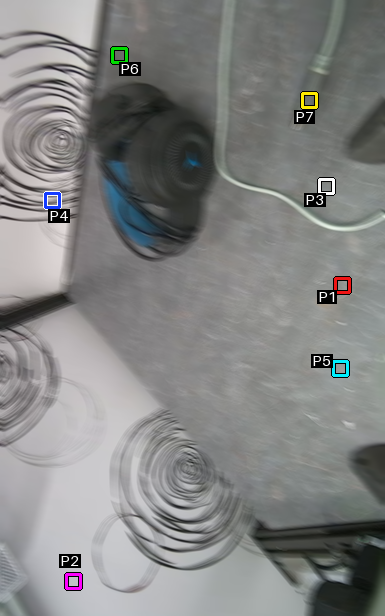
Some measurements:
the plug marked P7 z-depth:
27 centimetres
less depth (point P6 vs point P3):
point P3
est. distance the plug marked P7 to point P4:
50 centimetres
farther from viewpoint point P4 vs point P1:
point P4
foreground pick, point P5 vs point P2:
point P5
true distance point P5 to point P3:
21 centimetres
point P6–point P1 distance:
40 centimetres
